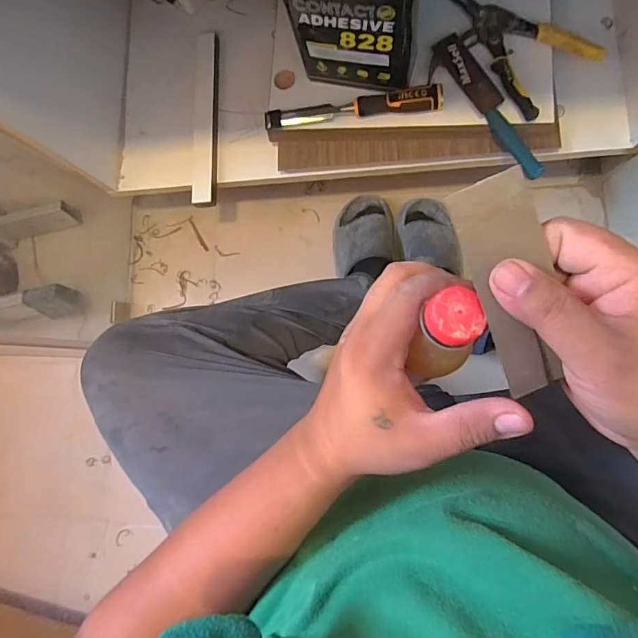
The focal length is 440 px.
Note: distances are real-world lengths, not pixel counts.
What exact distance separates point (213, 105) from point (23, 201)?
0.52 metres

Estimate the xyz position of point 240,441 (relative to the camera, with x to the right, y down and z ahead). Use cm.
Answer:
(-8.0, 12.5, 46.3)

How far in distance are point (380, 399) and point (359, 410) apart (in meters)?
0.01

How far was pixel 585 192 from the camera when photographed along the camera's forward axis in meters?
0.78

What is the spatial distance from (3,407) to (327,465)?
972mm

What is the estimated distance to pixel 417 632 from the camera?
0.24m

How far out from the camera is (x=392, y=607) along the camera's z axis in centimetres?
25.2

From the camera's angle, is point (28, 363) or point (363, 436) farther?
point (28, 363)

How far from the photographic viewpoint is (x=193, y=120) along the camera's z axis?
0.75 meters

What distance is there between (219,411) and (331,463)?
22.8 centimetres

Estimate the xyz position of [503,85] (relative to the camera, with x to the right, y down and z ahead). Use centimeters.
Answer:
(27.6, -34.8, 62.2)

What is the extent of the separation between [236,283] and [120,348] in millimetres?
406

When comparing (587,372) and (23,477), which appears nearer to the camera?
(587,372)

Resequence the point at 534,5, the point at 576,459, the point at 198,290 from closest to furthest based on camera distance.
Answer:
the point at 576,459 → the point at 534,5 → the point at 198,290

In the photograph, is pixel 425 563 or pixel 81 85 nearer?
pixel 425 563

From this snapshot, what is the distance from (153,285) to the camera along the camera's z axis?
90.5cm

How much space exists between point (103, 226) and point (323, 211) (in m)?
0.49

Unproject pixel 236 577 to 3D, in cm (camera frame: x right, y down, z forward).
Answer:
(-5.3, 16.7, 29.8)

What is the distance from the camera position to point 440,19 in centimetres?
67.8

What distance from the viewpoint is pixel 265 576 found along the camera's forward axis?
314 mm

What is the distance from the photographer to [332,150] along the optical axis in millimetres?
696

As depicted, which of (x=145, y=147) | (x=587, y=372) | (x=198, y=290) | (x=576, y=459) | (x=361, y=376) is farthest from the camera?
(x=198, y=290)

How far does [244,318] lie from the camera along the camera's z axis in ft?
1.92
